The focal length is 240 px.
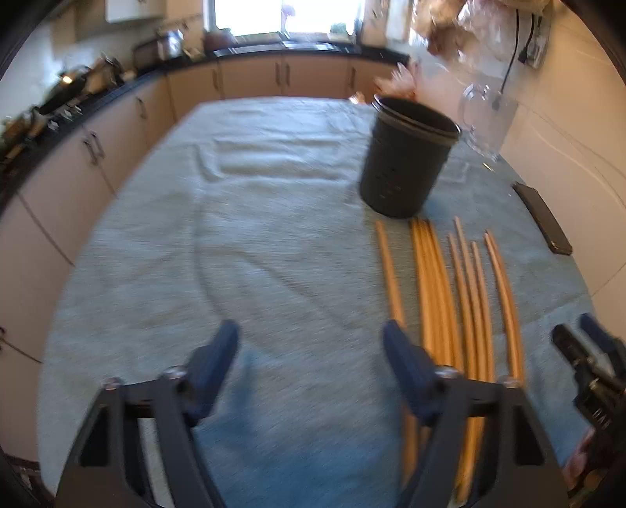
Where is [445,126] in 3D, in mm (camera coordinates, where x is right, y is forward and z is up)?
(129, 179, 129)

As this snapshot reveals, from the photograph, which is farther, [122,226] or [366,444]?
[122,226]

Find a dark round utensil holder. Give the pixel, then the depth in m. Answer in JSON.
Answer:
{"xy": [407, 160], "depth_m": 0.177}

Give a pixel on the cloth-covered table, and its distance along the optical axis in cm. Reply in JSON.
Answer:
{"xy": [234, 242], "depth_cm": 19.6}

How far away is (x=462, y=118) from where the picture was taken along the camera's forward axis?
0.37 meters

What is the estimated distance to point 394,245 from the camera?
0.21 meters

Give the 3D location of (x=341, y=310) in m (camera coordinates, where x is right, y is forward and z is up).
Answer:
(0.021, 0.167, -0.035)

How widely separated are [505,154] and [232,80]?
4.584 feet

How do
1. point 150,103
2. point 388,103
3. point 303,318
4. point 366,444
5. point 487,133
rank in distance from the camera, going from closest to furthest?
point 366,444 < point 303,318 < point 388,103 < point 487,133 < point 150,103

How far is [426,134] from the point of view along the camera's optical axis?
15.1cm

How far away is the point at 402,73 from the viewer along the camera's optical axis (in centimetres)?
85.6

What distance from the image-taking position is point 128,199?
0.737 ft

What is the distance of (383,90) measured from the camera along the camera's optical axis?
0.97 meters

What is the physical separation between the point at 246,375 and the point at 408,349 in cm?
9.9

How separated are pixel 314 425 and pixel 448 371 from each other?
3.49 inches

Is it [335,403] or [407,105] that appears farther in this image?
[407,105]

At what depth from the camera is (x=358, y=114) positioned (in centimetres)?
40.1

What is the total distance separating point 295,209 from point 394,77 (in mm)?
1198

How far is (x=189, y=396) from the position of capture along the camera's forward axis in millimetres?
62
